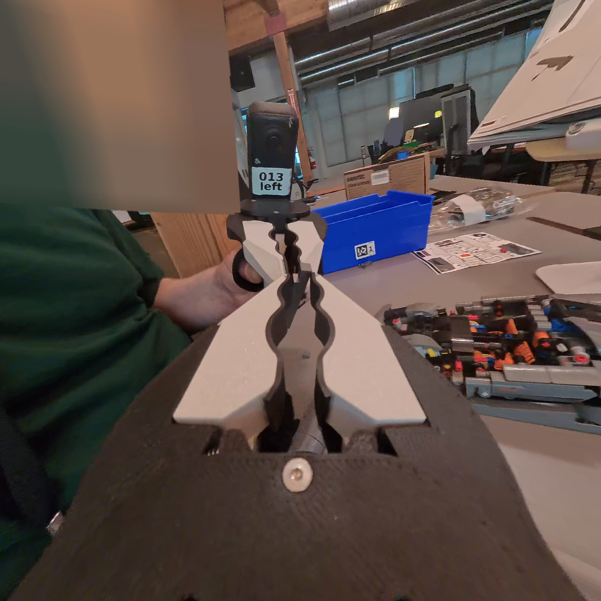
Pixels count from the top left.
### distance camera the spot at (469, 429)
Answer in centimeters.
6 centimeters

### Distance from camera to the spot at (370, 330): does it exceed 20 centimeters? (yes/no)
no

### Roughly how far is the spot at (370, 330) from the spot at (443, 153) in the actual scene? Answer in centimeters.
469 centimeters

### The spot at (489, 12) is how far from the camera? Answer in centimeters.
427 centimeters

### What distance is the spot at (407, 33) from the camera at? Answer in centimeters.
438 centimeters

